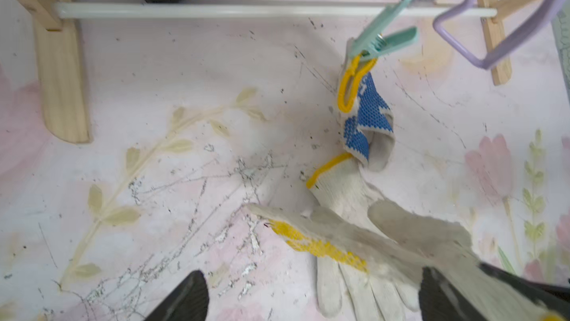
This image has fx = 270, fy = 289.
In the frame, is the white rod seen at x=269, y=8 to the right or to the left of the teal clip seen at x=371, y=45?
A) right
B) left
B
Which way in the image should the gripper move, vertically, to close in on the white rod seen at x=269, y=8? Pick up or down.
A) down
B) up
B
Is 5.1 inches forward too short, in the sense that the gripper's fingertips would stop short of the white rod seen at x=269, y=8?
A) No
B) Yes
B
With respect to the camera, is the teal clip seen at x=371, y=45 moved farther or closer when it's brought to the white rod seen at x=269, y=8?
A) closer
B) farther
B
